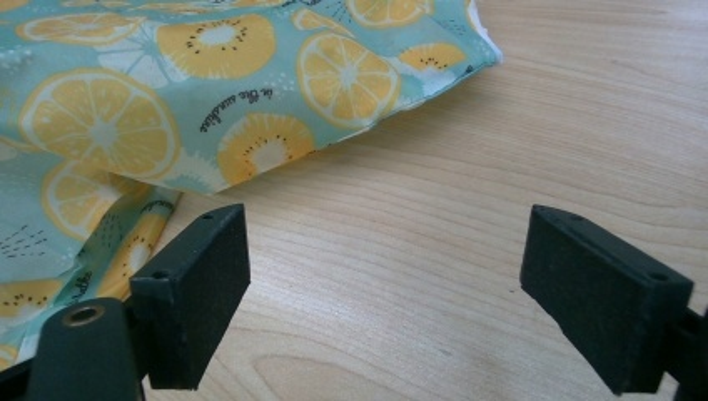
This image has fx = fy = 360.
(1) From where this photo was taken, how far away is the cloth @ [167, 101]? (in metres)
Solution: 0.145
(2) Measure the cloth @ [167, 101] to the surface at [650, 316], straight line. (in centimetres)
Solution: 16.1
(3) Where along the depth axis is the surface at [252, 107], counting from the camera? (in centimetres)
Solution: 15.5
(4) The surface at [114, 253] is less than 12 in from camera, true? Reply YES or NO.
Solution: YES
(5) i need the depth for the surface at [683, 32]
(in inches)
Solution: 8.4
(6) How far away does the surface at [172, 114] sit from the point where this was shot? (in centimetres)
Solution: 14.7
